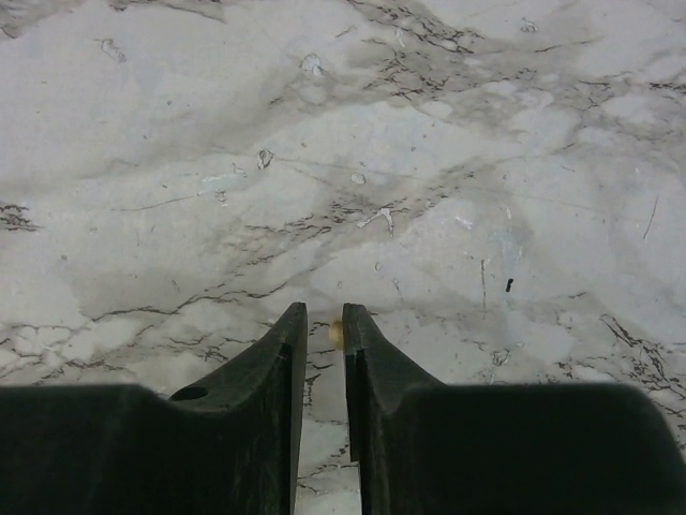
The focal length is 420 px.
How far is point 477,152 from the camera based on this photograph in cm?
18.6

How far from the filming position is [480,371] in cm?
19.0

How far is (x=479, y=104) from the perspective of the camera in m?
0.186

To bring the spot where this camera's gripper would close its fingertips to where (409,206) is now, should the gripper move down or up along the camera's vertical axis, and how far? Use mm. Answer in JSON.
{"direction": "up", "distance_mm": 42}

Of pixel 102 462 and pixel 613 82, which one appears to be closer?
pixel 102 462

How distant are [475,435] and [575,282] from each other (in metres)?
0.184

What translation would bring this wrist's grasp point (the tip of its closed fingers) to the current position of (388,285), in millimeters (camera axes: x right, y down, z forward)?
(26, -7, 37)

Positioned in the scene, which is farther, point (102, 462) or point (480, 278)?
point (480, 278)

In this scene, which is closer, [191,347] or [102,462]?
[102,462]

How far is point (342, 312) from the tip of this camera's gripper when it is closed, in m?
0.038

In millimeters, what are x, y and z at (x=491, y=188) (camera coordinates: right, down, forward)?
(65, -32, 187)

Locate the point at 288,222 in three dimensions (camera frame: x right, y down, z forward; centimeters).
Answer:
(-2.4, -1.6, 18.4)

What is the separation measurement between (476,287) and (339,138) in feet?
0.292

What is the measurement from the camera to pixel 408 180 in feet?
0.609

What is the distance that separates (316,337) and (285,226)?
0.050 meters

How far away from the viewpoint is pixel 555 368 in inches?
7.52

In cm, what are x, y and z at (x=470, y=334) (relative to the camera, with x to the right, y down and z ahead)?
(5.6, 3.3, 18.9)

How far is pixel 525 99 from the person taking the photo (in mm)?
187

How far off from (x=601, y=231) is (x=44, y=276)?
0.247m

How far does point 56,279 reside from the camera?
18.0 cm

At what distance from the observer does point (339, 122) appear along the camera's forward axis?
0.602 feet

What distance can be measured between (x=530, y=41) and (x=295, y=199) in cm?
12.6

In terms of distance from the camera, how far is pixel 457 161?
0.186 meters

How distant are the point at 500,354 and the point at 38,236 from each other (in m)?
0.209

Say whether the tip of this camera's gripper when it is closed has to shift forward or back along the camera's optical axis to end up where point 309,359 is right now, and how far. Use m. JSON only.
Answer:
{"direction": "forward", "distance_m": 0.037}
